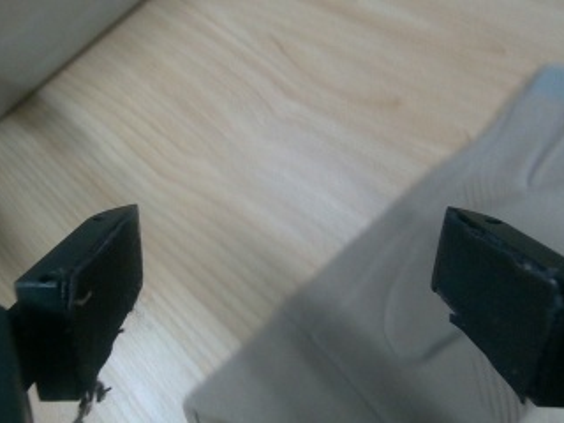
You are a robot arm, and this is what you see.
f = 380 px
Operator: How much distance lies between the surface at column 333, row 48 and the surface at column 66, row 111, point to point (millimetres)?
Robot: 179
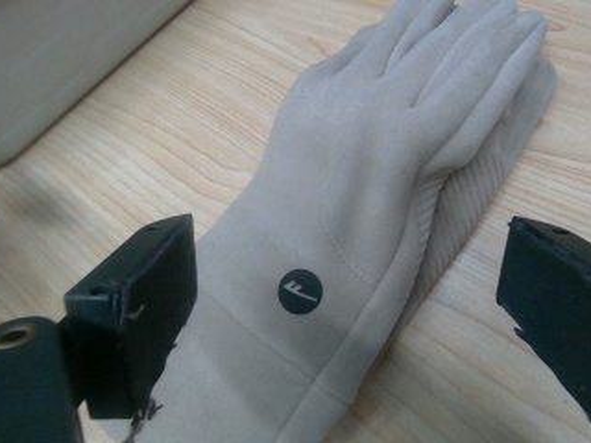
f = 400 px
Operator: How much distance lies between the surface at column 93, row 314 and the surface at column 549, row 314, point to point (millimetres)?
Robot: 84
